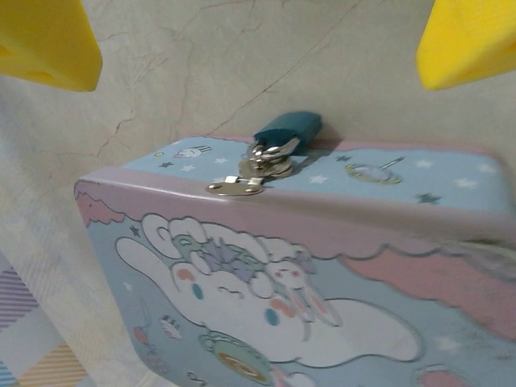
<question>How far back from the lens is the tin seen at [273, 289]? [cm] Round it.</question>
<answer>Approximately 11 centimetres.</answer>
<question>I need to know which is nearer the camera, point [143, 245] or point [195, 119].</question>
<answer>Point [143, 245].</answer>
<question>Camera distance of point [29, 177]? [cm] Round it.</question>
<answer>Approximately 34 centimetres.</answer>
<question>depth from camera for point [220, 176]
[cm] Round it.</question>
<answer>Approximately 12 centimetres.</answer>
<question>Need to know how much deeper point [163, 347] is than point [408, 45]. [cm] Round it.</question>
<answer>Approximately 5 centimetres.</answer>
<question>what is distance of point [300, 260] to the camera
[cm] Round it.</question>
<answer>Approximately 10 centimetres.</answer>
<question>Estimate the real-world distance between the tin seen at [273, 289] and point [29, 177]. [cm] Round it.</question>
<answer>Approximately 35 centimetres.</answer>
